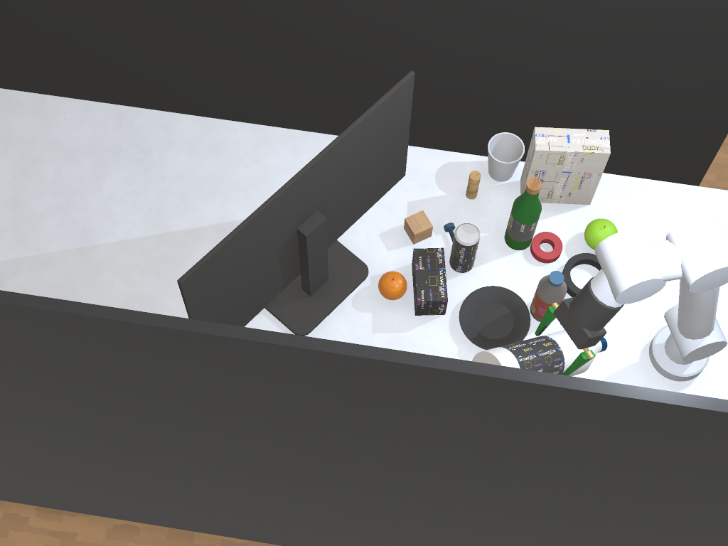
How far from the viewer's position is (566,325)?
1.997 metres

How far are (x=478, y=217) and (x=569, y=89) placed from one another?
480 mm

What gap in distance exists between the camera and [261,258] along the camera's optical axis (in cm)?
207.3

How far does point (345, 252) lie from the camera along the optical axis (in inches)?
94.24

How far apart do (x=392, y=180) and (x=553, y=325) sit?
1.500ft

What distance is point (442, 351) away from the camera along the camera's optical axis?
2306mm

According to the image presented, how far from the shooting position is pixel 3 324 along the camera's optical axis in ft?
5.831

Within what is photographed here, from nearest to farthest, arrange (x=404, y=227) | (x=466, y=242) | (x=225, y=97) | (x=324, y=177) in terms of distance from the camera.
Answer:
(x=324, y=177), (x=466, y=242), (x=404, y=227), (x=225, y=97)

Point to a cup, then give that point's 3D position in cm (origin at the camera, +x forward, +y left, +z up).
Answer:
(504,156), at (249.4, -31.5, 26.3)

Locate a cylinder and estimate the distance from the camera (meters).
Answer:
(473, 185), 2.410 meters

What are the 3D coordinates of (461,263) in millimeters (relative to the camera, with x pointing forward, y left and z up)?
(2341, -206, 20)

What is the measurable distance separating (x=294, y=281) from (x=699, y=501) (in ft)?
3.019

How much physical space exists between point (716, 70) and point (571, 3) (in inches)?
15.69

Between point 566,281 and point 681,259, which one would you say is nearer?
point 681,259

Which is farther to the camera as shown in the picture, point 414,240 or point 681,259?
point 414,240

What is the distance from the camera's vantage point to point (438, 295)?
7.492 ft

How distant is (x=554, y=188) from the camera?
7.903ft

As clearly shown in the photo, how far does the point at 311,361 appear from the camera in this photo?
171.1 cm

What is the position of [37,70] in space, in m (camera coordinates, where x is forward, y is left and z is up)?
(2.991, 0.880, 0.545)
